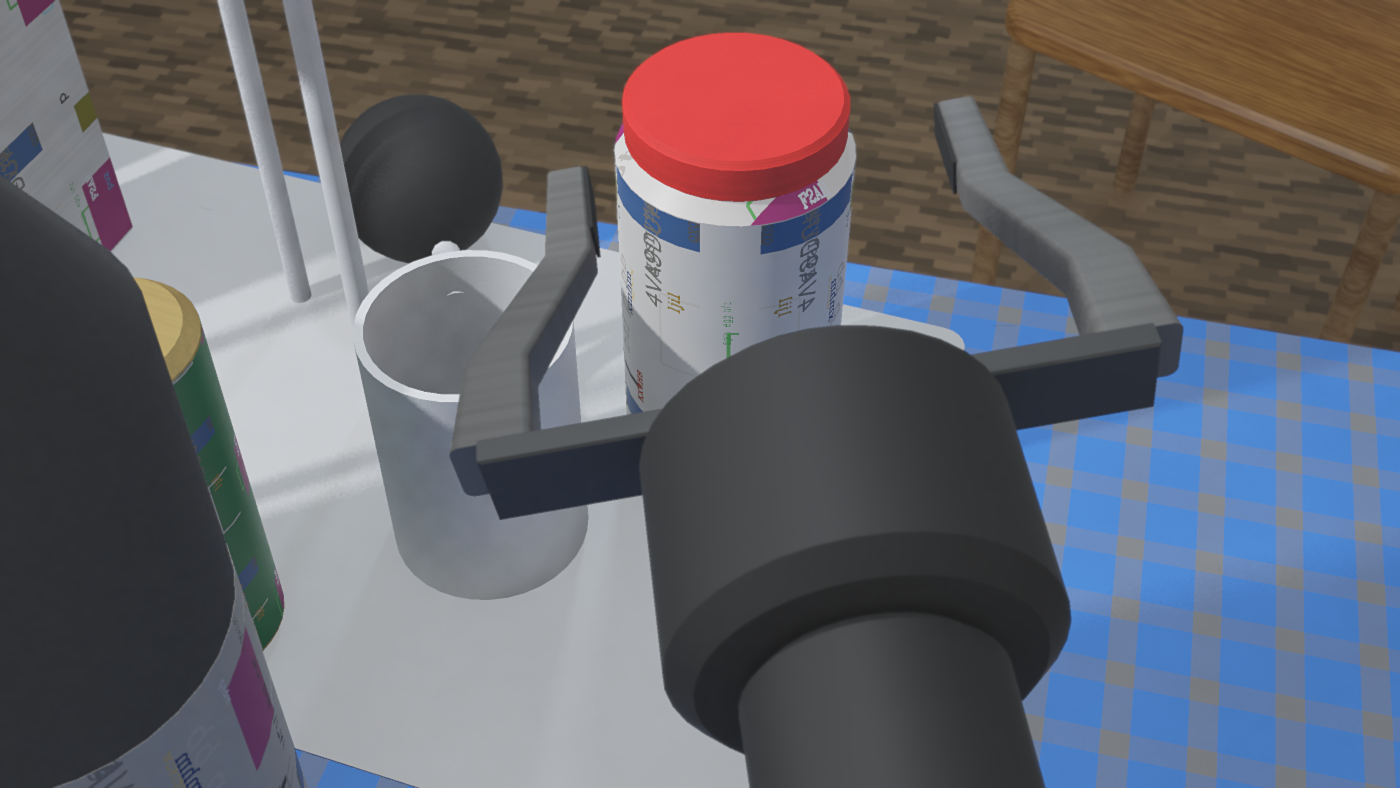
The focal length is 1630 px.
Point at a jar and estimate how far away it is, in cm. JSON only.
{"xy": [728, 204], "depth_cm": 47.4}
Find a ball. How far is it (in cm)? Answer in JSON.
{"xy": [420, 176], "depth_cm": 61.5}
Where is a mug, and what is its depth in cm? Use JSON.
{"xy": [417, 426], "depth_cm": 48.7}
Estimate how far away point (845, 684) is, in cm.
25.2
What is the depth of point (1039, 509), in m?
0.282
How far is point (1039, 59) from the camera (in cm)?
233.7
